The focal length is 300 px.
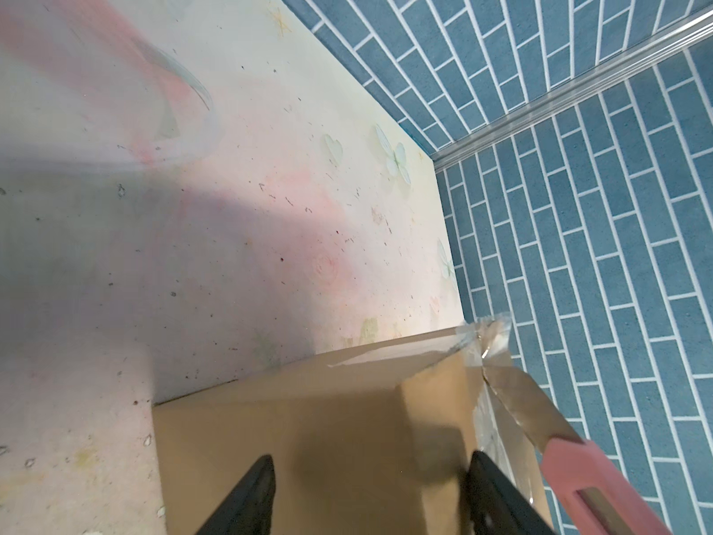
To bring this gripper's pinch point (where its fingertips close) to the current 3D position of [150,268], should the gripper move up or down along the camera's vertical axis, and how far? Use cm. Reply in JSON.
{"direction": "up", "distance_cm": 5.7}

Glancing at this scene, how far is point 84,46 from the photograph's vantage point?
7.98 inches

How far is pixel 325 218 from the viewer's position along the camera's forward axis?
1.135ft

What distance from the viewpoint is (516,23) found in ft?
1.62

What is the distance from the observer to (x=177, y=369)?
186 mm

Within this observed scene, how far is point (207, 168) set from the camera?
9.63 inches

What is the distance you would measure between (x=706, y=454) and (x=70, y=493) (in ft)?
2.59

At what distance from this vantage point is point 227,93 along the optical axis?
28.2 centimetres

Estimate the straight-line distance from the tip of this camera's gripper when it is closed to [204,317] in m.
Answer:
0.16

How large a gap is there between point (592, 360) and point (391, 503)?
26.44 inches

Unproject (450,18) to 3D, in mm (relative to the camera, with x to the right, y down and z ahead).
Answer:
(142, -345, 473)

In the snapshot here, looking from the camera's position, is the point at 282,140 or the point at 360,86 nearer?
the point at 282,140

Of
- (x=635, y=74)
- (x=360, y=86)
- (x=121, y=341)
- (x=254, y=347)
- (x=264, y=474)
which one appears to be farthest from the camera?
(x=635, y=74)

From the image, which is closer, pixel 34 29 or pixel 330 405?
pixel 330 405

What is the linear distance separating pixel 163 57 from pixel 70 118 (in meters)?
0.09

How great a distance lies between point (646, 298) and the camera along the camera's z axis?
51.6 cm

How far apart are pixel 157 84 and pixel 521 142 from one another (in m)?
0.71

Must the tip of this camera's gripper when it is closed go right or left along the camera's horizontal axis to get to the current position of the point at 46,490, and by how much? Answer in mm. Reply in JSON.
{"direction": "left", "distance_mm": 141}

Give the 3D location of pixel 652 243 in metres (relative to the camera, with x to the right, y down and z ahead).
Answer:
(0.536, -0.039, 0.524)

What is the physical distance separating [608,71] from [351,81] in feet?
1.68

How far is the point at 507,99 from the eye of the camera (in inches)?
25.49

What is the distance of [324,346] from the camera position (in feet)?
0.95

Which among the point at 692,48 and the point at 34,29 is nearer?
the point at 34,29

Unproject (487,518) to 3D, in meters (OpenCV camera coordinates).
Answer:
(0.034, 0.060, 0.071)

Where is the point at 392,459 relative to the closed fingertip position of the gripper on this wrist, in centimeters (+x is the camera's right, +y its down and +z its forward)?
(0.6, -1.4, -1.9)

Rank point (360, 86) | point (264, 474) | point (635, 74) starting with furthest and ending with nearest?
point (635, 74), point (360, 86), point (264, 474)

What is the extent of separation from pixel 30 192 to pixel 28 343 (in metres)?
0.07
